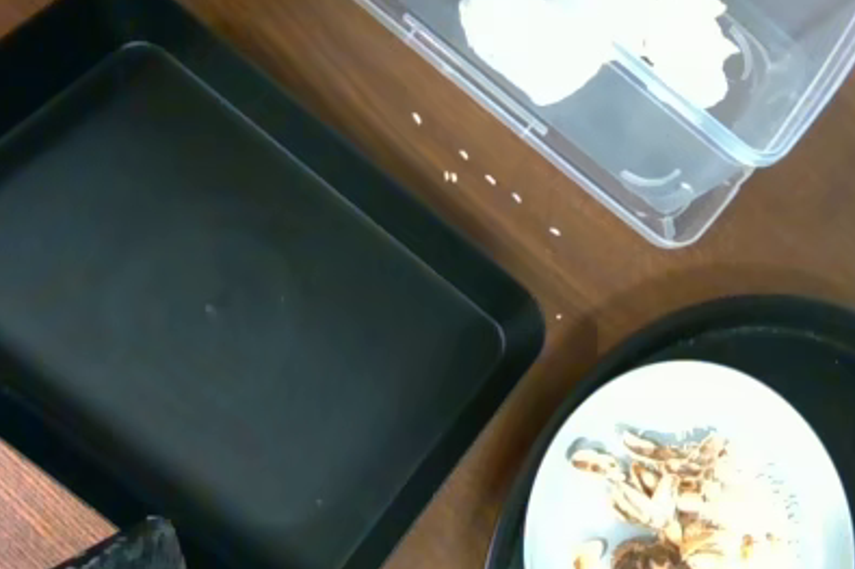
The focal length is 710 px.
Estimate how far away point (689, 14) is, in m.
0.423
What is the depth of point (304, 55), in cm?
38.1
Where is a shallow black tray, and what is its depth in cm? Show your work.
Position in the image: (141, 267)
Opposite edges: (34, 460), (300, 108)
Apparent span = sqrt((300 - 34)**2 + (460 - 108)**2) = 441 px
Actual span ~ 19.5 cm
Distance from the camera = focal length * actual span / apparent span = 710 * 19.5 / 441 = 31.4 cm
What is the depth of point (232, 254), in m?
0.343
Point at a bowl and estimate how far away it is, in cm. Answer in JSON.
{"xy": [680, 397], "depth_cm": 37.4}
